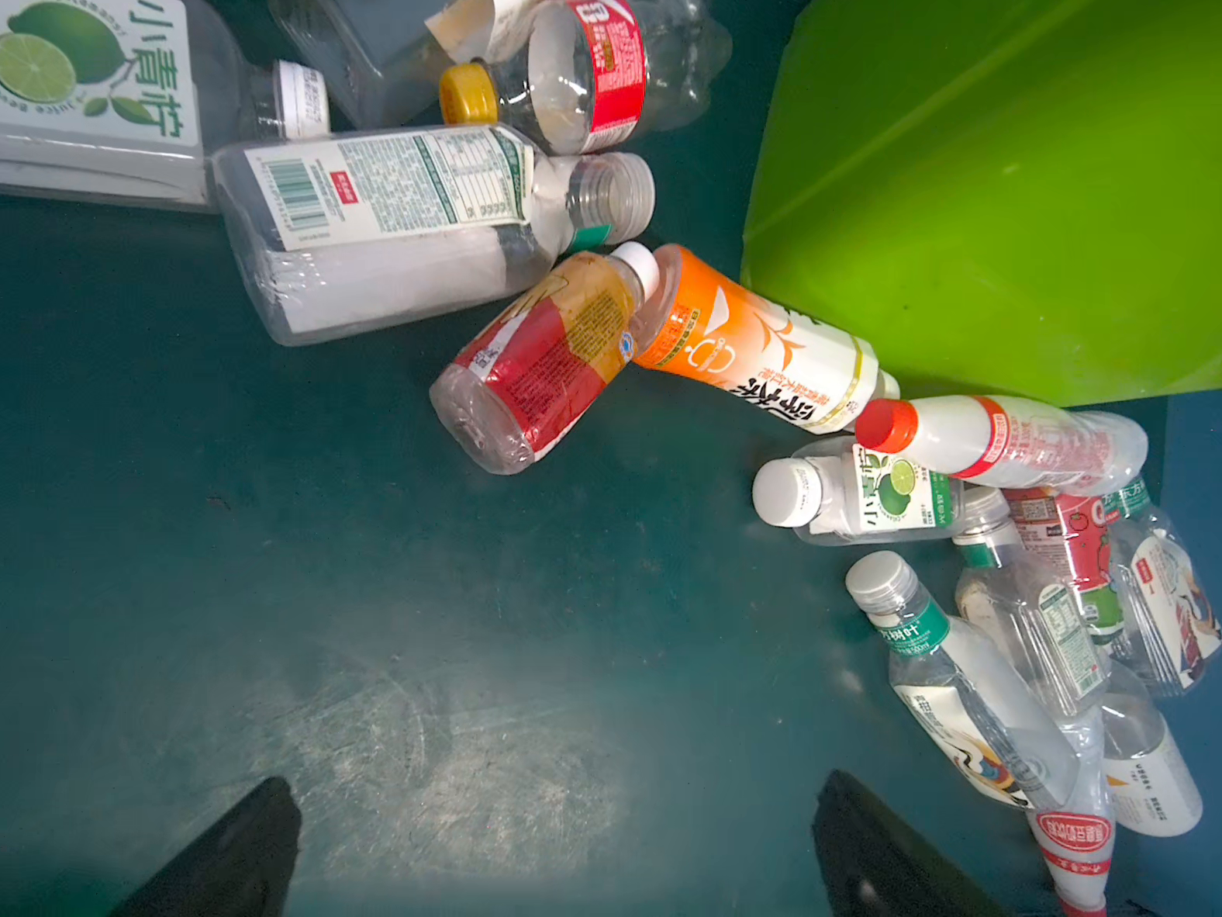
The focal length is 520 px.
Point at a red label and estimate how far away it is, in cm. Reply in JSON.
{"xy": [1079, 831], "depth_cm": 40.5}
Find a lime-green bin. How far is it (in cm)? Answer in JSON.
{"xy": [1033, 188], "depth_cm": 21.7}
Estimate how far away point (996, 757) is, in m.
0.35
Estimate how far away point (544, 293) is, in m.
0.24
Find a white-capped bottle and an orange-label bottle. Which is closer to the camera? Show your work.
White-capped bottle: at (955, 682), depth ≈ 34.8 cm
Orange-label bottle: at (795, 365), depth ≈ 29.0 cm
Comparison: 29.0 < 34.8
Answer: orange-label bottle
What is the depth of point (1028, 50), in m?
0.20
